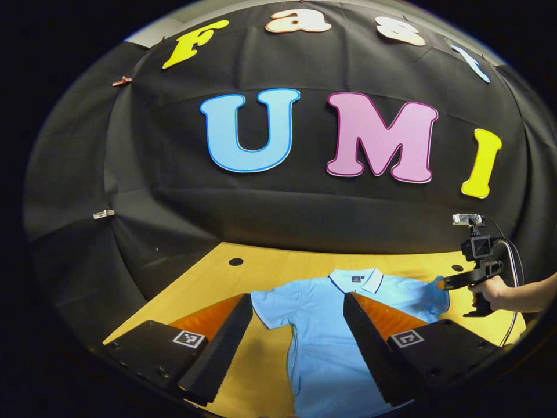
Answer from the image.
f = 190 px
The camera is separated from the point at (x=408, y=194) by forty-six centimetres.
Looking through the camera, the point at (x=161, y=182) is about sixty-four centimetres away.
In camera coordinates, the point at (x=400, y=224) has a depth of fifty-one centimetres.
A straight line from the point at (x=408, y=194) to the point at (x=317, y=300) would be forty-four centimetres long.
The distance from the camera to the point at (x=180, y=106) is fifty-two centimetres.
